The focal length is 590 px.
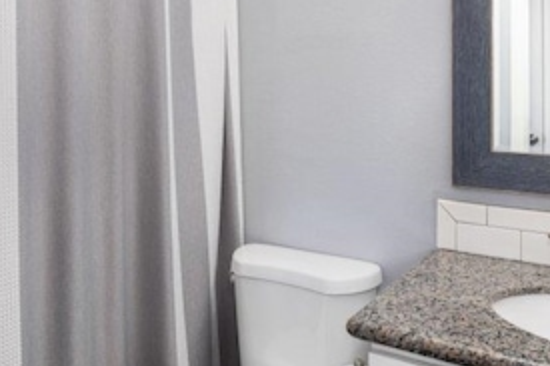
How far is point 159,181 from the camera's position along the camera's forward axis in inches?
62.2

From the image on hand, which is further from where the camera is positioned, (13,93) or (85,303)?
(85,303)

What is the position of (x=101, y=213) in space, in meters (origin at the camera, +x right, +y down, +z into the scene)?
(-0.43, 0.07, 1.43)

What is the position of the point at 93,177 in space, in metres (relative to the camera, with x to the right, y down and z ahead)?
(-0.44, -0.02, 1.40)

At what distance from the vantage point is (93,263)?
1.43m

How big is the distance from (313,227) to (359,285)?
259 mm

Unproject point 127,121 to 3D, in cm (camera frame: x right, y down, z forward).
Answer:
(-38, -16, 147)

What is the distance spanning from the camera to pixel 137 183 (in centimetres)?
154

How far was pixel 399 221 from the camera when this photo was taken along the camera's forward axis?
1.64m

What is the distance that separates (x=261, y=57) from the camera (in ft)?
5.83

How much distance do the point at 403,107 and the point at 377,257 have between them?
42 cm

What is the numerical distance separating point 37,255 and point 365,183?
34.2 inches

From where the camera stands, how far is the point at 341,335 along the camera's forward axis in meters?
1.60

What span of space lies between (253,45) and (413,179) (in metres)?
0.63

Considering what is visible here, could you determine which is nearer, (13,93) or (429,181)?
(13,93)

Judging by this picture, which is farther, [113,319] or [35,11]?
[113,319]

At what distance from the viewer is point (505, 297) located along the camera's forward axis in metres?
1.29

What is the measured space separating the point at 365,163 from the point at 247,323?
0.56 m

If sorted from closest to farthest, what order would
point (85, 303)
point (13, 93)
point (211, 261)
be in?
point (13, 93), point (85, 303), point (211, 261)

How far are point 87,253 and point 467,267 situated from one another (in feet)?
2.91

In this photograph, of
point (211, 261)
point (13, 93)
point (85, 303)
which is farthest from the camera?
point (211, 261)

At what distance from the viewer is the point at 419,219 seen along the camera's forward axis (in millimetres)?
1607

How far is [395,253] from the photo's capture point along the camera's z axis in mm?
1654
